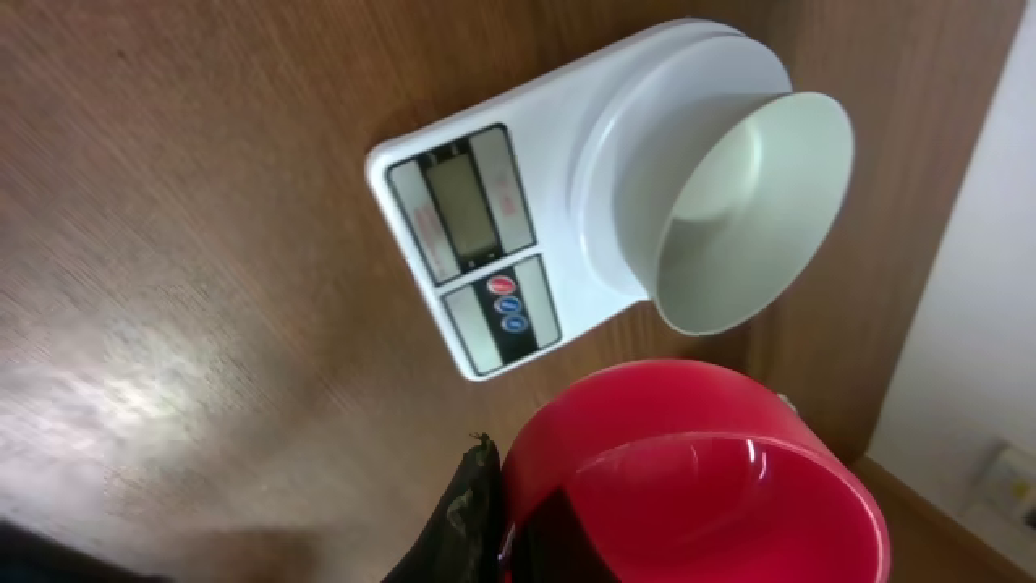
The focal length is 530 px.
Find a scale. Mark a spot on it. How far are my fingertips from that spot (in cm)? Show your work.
Where the fingertips would meet: at (513, 478), depth ≈ 9.5 cm
Scale: at (638, 183), depth ≈ 23.5 cm
Ahead = object depth - fingertip depth = 23.5 - 9.5 = 14.0 cm
Right of the fingertips ≈ 5.5 cm
Down from the fingertips ≈ -8.2 cm
Straight-line distance = √(ahead² + right² + down²) = √(14.0² + 5.5² + (-8.2)²) = 17.1 cm
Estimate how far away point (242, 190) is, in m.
0.209
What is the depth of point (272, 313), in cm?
24.3
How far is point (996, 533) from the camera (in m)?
0.741
